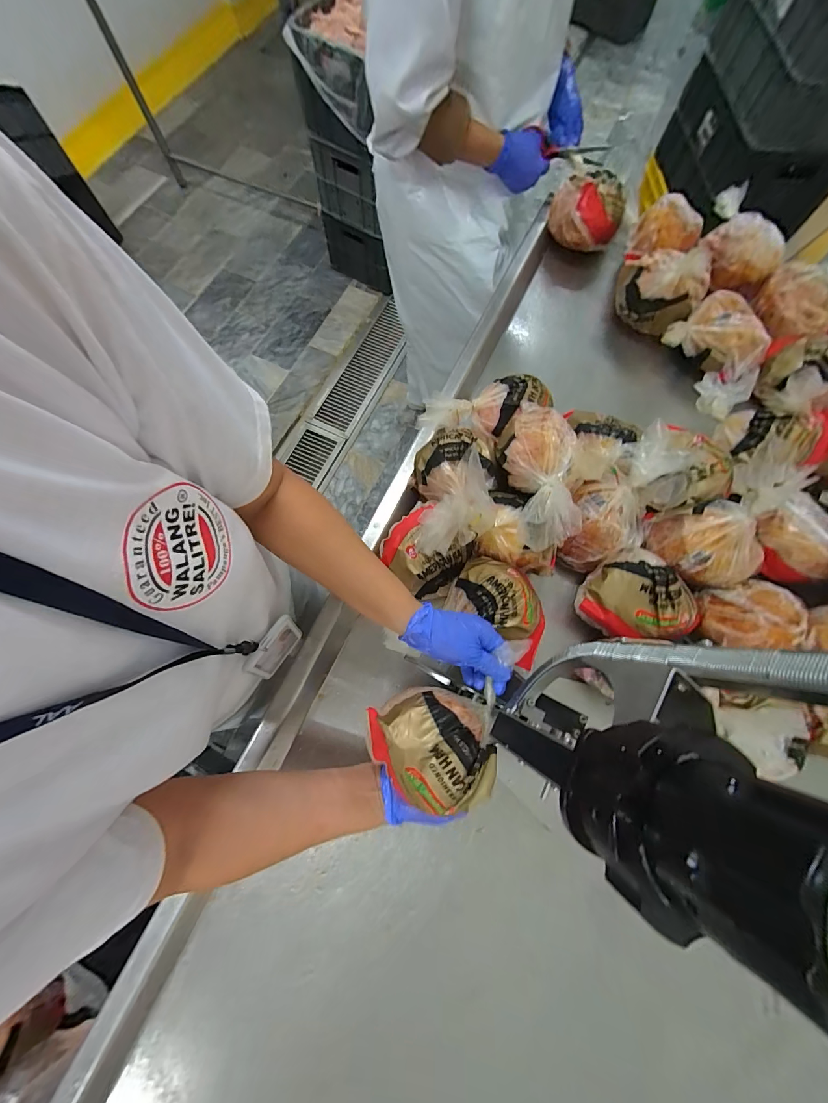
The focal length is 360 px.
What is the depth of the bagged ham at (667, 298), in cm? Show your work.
Opposite edges: (614, 288), (709, 288)
Physical span ≈ 16.3 cm
Span in pixels = 709 - 614 = 95 px
Distance from the camera = focal length · physical span / span in pixels = 360 · 16.3 / 95 = 61.8 cm
